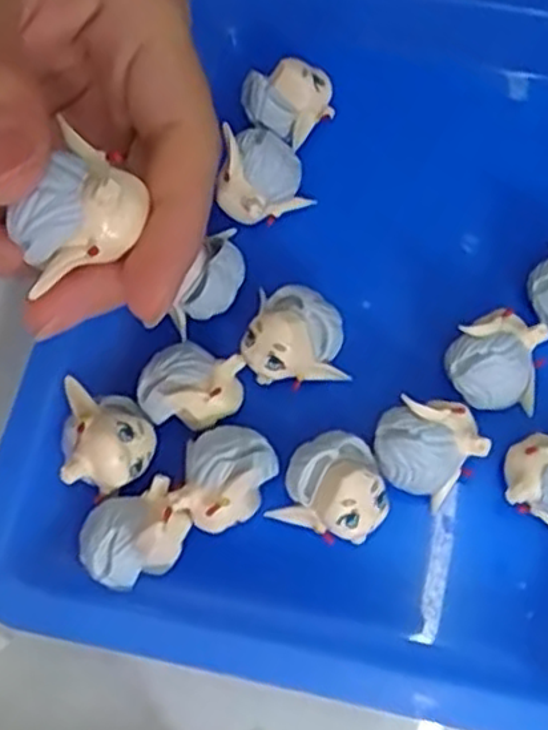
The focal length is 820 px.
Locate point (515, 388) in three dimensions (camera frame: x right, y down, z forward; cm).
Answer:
(6.7, 0.7, 22.3)

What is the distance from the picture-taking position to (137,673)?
231mm

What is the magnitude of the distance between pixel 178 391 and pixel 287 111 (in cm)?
9.5

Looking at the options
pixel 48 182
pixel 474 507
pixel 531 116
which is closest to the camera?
pixel 48 182

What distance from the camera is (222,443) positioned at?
220mm

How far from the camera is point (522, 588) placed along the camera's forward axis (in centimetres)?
22.2

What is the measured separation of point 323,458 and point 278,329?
1.47 inches

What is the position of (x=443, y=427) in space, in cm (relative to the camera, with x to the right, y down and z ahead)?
(4.5, 1.7, 21.7)

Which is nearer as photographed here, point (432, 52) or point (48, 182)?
point (48, 182)

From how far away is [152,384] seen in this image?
8.92 inches

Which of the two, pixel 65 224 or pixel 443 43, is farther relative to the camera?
pixel 443 43

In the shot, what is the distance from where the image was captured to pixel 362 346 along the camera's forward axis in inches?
9.90

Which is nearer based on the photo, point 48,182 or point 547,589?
point 48,182

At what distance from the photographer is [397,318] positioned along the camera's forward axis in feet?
0.82

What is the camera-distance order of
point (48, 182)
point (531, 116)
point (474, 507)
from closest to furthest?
point (48, 182) < point (474, 507) < point (531, 116)

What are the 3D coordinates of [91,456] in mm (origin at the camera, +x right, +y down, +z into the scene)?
(-46, 23, 218)

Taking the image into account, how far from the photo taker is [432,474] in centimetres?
21.6

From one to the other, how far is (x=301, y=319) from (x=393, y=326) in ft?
0.11

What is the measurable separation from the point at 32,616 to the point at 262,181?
0.440ft

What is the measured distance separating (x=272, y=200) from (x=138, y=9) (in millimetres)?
79

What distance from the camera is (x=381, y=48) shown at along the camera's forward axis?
277 mm

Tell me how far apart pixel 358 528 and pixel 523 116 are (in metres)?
0.15

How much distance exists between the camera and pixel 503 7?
0.26 m
